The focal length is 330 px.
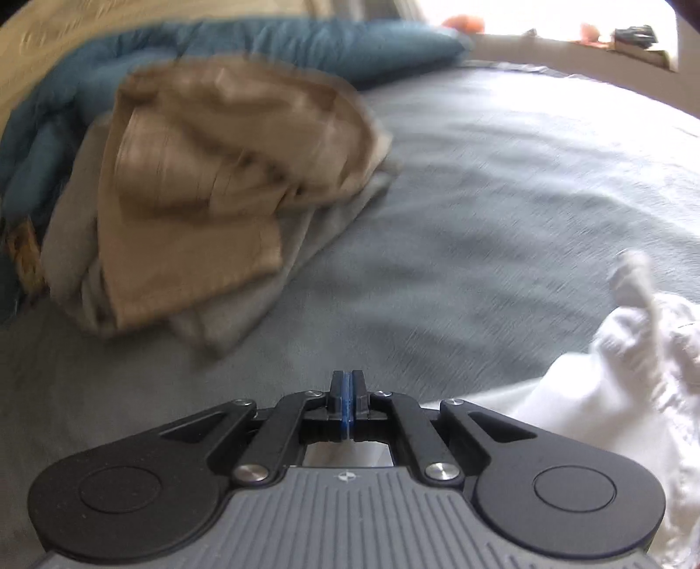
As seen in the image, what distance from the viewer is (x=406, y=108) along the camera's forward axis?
435 mm

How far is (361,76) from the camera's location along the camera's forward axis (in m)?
0.67

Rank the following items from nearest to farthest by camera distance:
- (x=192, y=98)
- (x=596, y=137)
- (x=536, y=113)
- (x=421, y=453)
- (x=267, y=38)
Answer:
1. (x=421, y=453)
2. (x=192, y=98)
3. (x=596, y=137)
4. (x=536, y=113)
5. (x=267, y=38)

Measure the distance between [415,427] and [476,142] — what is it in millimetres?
311

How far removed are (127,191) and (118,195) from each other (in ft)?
0.04

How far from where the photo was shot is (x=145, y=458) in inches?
2.13

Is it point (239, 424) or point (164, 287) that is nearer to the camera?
point (239, 424)

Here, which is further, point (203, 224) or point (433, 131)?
point (433, 131)

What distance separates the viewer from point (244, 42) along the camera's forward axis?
503 mm

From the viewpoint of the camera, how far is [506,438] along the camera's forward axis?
0.225ft

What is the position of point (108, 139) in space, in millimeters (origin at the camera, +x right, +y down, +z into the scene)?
(-226, -152, 219)

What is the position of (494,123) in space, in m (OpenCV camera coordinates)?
(0.176, -0.214, 0.322)

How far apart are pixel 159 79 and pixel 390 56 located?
0.70 metres

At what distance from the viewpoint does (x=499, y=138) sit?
0.942 ft

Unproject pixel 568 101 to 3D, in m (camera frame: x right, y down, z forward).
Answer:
(0.360, -0.326, 0.366)

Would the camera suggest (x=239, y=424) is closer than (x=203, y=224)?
Yes

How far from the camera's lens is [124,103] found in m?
0.22

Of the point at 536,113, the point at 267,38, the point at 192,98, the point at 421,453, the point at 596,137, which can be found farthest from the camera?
the point at 267,38

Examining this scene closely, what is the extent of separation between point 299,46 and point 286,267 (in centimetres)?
63.7

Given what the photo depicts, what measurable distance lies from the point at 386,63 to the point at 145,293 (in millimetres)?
804

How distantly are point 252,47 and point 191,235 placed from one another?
561 millimetres

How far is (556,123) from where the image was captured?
0.30m

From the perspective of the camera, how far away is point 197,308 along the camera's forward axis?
205 mm
